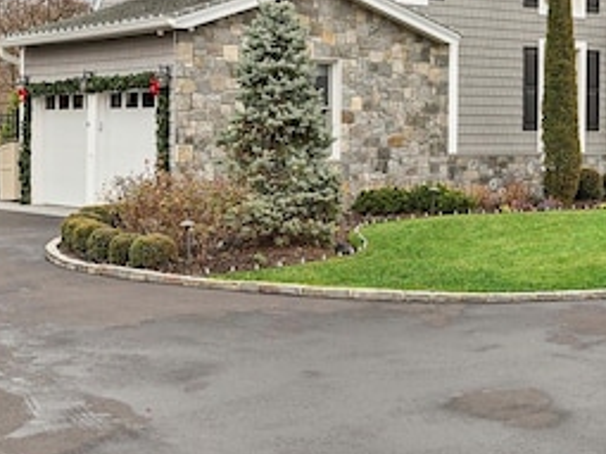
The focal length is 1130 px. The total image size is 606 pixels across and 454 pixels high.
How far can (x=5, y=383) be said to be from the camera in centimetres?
839

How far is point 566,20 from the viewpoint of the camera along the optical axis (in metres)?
20.8

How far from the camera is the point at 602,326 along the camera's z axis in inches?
395

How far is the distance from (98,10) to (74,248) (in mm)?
11082

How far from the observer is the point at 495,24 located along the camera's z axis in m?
21.9

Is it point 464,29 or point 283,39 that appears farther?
point 464,29

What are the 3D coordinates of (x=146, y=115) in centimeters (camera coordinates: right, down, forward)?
(-273, -198, 2034)

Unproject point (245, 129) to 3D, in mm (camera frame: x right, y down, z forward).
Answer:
(-724, -1260, 14712)

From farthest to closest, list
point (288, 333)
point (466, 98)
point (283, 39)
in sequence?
point (466, 98)
point (283, 39)
point (288, 333)

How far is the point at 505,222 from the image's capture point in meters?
16.8

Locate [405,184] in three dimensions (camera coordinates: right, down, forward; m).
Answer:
(1.87, -0.78, 20.66)

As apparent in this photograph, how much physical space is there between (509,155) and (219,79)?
622cm

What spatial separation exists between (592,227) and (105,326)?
8.24 meters

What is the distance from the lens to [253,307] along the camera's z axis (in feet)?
37.5

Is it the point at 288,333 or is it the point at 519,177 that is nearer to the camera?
the point at 288,333

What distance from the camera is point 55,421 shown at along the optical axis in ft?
24.1

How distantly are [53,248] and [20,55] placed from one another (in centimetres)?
1003

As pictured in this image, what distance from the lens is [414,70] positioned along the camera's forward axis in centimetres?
2065

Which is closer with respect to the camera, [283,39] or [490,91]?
[283,39]

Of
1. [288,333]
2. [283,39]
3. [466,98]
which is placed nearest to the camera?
[288,333]

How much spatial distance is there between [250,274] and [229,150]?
2300mm

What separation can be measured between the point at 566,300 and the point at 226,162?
17.7 feet

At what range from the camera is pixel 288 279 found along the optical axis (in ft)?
41.9
